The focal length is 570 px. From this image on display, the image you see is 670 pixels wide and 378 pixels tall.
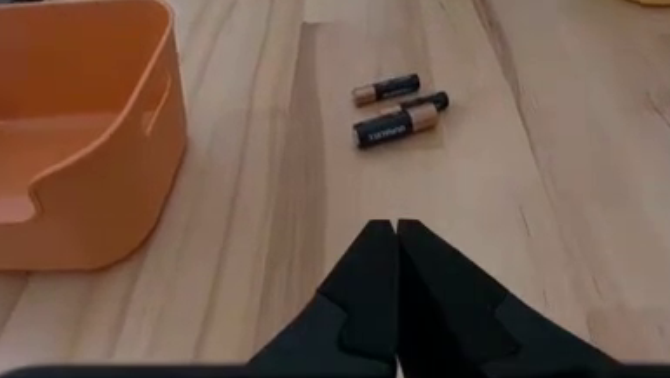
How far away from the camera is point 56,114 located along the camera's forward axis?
0.366m

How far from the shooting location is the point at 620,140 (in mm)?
304

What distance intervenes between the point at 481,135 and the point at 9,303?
25.6 cm

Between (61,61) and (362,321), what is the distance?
0.339 metres

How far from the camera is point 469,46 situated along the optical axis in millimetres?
383

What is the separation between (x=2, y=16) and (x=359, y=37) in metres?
0.229

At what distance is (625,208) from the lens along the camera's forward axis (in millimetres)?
272

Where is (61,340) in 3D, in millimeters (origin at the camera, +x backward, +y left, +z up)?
(-252, 120, -66)

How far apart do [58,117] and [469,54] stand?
0.276 m

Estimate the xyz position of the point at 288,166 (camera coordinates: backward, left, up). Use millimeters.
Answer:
(-317, 26, 13)

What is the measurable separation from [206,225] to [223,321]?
58mm

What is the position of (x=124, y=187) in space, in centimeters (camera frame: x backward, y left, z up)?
(-25.6, 9.5, 0.1)

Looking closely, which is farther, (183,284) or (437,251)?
(183,284)

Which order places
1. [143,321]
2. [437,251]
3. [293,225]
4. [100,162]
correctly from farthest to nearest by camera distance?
[293,225] → [143,321] → [100,162] → [437,251]

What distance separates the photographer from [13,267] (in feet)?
0.889

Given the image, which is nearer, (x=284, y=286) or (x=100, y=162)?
(x=100, y=162)

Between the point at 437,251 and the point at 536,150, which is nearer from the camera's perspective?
the point at 437,251

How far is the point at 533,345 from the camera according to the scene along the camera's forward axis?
0.062 m

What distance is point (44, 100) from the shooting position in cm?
36.1

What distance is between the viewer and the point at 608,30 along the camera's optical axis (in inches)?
14.96

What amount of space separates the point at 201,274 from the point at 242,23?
0.782 ft

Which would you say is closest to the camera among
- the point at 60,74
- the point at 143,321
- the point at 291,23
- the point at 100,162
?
the point at 100,162

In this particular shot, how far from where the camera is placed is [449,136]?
0.320m
